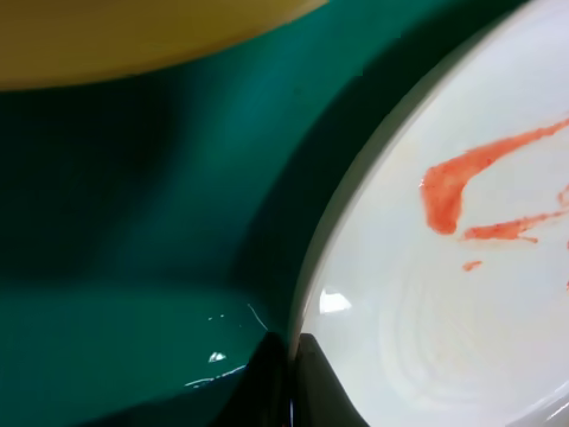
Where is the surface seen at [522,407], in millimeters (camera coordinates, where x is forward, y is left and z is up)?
(143, -90, -74)

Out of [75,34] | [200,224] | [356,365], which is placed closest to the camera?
[75,34]

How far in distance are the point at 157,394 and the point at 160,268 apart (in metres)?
0.041

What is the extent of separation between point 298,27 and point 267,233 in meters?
0.045

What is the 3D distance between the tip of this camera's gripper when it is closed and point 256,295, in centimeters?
1.6

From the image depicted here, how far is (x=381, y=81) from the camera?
3.25 inches

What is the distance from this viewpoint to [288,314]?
0.106 m

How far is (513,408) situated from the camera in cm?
14.2

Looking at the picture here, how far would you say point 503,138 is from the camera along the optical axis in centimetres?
9.0

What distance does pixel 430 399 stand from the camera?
0.123m

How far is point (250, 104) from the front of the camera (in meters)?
0.077

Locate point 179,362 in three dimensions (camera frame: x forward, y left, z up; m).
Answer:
(0.103, 0.028, -0.040)

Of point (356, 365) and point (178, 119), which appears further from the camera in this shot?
point (356, 365)

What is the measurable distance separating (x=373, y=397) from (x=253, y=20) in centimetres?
10.7

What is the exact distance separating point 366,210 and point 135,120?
5.3 centimetres

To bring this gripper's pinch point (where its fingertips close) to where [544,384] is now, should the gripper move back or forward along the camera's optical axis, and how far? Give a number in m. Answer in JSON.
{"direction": "forward", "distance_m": 0.046}

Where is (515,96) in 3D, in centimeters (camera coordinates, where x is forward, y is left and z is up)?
(8.6, -5.2, 2.7)

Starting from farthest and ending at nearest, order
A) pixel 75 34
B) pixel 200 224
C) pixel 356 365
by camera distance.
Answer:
pixel 356 365
pixel 200 224
pixel 75 34

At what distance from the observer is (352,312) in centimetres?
10.0

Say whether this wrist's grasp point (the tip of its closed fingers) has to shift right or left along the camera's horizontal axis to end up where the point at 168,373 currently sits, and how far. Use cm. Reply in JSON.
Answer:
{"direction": "left", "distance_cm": 3.2}

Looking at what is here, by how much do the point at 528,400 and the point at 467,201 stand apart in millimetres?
99

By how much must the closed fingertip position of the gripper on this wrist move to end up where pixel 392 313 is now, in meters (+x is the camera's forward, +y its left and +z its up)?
(0.009, -0.029, 0.007)

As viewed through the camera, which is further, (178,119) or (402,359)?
(402,359)

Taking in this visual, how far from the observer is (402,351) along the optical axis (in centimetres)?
11.1

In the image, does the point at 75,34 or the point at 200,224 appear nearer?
the point at 75,34

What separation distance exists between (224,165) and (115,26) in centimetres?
3.2

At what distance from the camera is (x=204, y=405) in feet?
0.368
